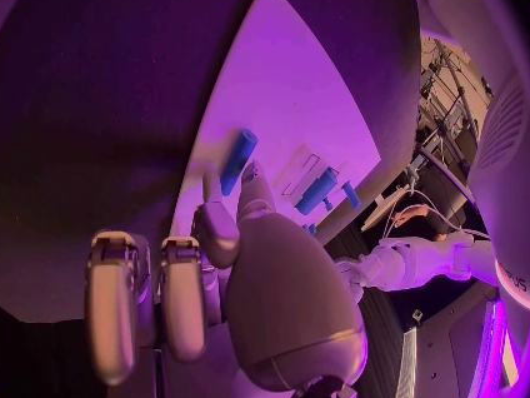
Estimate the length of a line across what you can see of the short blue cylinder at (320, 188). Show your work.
Actual size ≈ 6.0 cm
Edges: (299, 210), (334, 175)
Apparent size = √((334 - 299)² + (210 - 175)²) = 49 px
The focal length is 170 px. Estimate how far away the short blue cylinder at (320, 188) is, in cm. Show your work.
Distance = focal length × actual size / apparent size = 170 × 6.0 / 49 = 20.8 cm
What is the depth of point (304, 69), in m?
0.102
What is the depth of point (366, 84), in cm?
13.5
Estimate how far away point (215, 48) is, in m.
0.075
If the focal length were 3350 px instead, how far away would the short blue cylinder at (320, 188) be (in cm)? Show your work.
Distance = focal length × actual size / apparent size = 3350 × 6.0 / 49 = 410.2 cm
